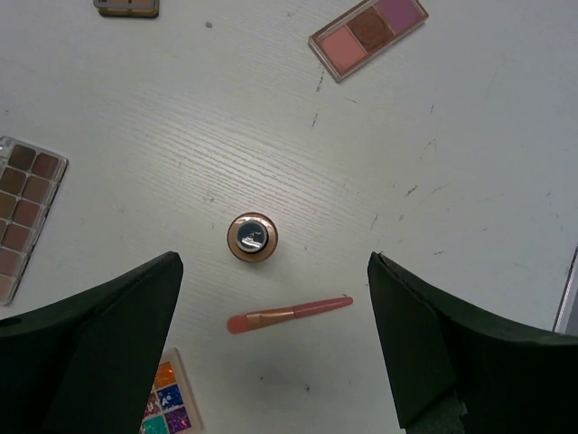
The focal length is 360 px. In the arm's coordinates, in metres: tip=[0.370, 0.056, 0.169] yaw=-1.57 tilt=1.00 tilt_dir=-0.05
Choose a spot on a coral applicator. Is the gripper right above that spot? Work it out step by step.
Coral applicator: at (249, 321)
Where the gripper would land: (269, 261)
Error right in the image ≈ -0.016 m
Error up in the image ≈ -0.050 m
Image right, in the arm's axes = (cos(yaw), sin(yaw)) = (cos(-1.57), sin(-1.57)) = (0.001, -1.000)
Image up, in the arm's axes = (-sin(yaw), cos(yaw)) = (1.000, 0.001)
Move = error right × image right + error up × image up = -0.016 × (0.001, -1.000) + (-0.050) × (1.000, 0.001) = (-0.050, 0.016) m
New position = tip + move = (0.370, 0.056) + (-0.050, 0.016) = (0.320, 0.072) m
Length of the move = √((-0.050)² + 0.016²) = 0.052 m
Lined up (within 0.02 m)? 0.052 ≥ 0.02, so no
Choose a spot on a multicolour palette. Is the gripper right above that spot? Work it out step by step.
Multicolour palette: at (354, 38)
Where the gripper would land: (269, 261)
Error right in the image ≈ 0.074 m
Error up in the image ≈ 0.200 m
Image right, in the arm's axes = (cos(yaw), sin(yaw)) = (cos(-1.57), sin(-1.57)) = (0.001, -1.000)
Image up, in the arm's axes = (-sin(yaw), cos(yaw)) = (1.000, 0.001)
Move = error right × image right + error up × image up = 0.074 × (0.001, -1.000) + 0.200 × (1.000, 0.001) = (0.200, -0.074) m
New position = tip + move = (0.370, 0.056) + (0.200, -0.074) = (0.570, -0.018) m
Length of the move = √(0.200² + (-0.074)²) = 0.213 m
Lined up (within 0.02 m)? 0.213 ≥ 0.02, so no
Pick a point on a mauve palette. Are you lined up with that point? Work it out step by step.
Mauve palette: at (31, 169)
Where the gripper would land: (269, 261)
Error right in the image ≈ -0.200 m
Error up in the image ≈ 0.075 m
Image right, in the arm's axes = (cos(yaw), sin(yaw)) = (cos(-1.57), sin(-1.57)) = (0.001, -1.000)
Image up, in the arm's axes = (-sin(yaw), cos(yaw)) = (1.000, 0.001)
Move = error right × image right + error up × image up = -0.200 × (0.001, -1.000) + 0.075 × (1.000, 0.001) = (0.075, 0.200) m
New position = tip + move = (0.370, 0.056) + (0.075, 0.200) = (0.445, 0.256) m
Length of the move = √(0.075² + 0.200²) = 0.214 m
Lined up (within 0.02 m)? 0.214 ≥ 0.02, so no
